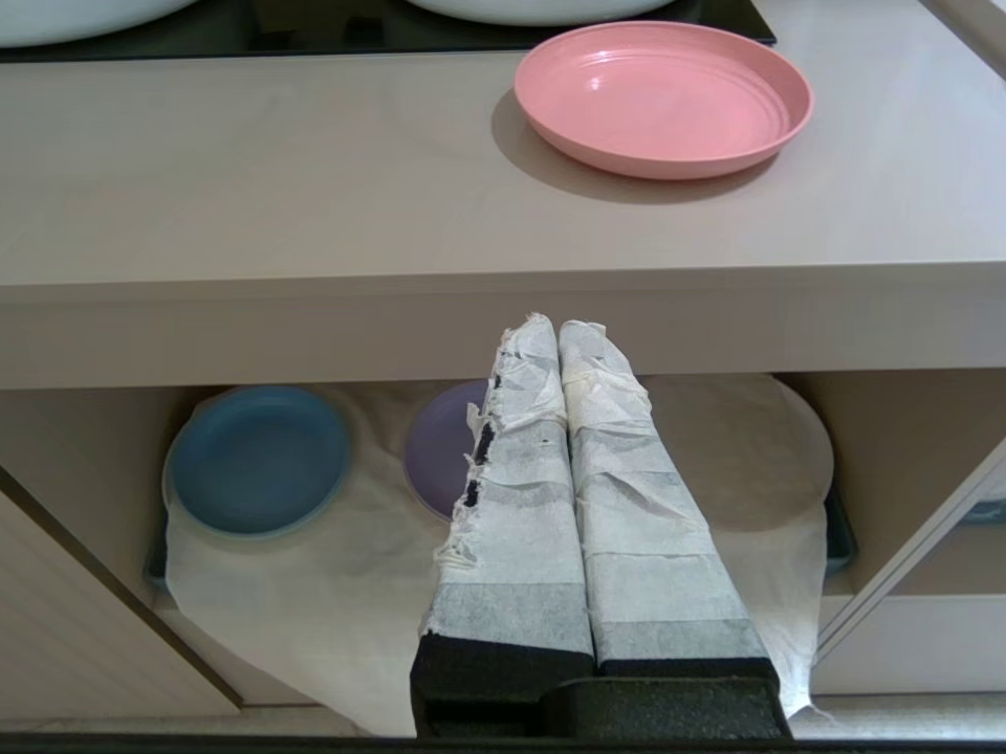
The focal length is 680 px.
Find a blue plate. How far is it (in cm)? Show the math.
Location: (261, 460)
Edge pixels: (166, 461), (351, 461)
Apparent span = 351 − 166 = 185 px
True span ≈ 20.0 cm
Distance = focal length × true span / apparent span = 680 × 20.0 / 185 = 73.5 cm
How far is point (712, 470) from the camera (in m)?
0.76
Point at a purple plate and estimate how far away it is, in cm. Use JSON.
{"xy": [444, 444], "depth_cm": 77.5}
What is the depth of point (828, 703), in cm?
101.9
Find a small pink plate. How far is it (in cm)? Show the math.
Location: (664, 96)
Edge pixels: (512, 92), (812, 110)
Apparent span = √((812 − 512)² + (110 − 92)²) = 301 px
True span ≈ 19.2 cm
Distance = focal length × true span / apparent span = 680 × 19.2 / 301 = 43.4 cm
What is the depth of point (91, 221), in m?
0.40
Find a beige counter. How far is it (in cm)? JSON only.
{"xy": [195, 178], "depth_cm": 43.1}
